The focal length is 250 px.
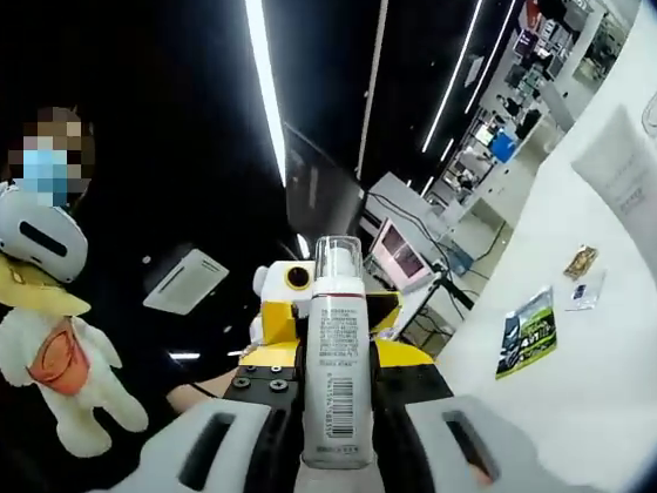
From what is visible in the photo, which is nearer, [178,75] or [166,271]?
[178,75]

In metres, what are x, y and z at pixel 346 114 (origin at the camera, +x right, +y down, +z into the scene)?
(0.224, -1.713, 2.897)

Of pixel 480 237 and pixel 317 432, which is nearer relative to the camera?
pixel 317 432

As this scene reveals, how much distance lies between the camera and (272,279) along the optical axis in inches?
9.62

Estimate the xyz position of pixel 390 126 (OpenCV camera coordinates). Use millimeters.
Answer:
(1028, -2026, 3745)

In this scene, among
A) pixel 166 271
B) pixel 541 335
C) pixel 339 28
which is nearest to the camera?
pixel 541 335

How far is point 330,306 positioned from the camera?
4.36 inches

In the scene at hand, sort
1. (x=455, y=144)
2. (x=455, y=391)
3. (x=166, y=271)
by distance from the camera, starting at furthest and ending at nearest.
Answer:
(x=455, y=144)
(x=166, y=271)
(x=455, y=391)

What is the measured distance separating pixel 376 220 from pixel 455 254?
10.434 ft

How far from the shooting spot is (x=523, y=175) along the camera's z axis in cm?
188.0

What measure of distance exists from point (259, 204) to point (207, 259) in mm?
939

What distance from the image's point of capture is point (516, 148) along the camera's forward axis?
188.9 cm

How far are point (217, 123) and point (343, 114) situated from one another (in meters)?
1.664

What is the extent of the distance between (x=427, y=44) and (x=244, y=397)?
425.1 cm

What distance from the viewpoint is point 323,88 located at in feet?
7.709

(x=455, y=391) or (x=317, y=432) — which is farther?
(x=455, y=391)

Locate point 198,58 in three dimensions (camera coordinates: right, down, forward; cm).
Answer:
(-101.3, -140.3, 128.0)

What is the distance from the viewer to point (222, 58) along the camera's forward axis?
1397 millimetres

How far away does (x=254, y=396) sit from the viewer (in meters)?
0.068

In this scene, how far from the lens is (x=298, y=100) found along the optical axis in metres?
2.292

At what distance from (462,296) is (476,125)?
5.524m

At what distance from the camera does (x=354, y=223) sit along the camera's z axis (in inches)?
30.78

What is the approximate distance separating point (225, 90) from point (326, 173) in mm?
1680
